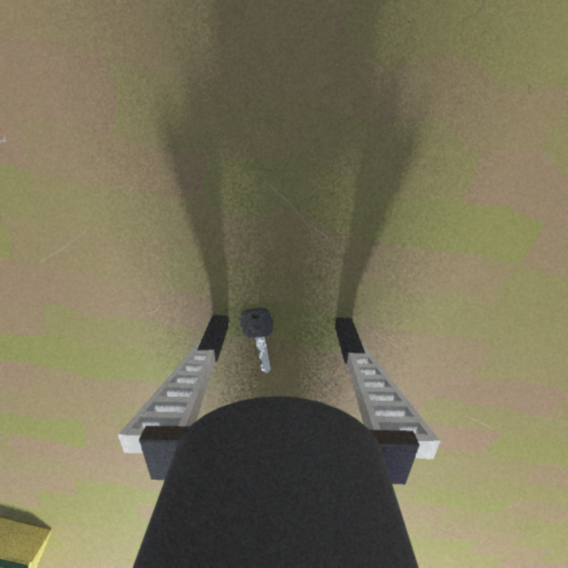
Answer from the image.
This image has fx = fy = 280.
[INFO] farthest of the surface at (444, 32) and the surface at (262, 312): surface at (262, 312)
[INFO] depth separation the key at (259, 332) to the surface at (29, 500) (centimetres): 8.6
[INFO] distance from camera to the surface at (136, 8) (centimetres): 10.8
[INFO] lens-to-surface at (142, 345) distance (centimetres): 17.9
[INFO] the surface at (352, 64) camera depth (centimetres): 11.6
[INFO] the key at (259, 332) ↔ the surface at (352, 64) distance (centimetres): 13.9
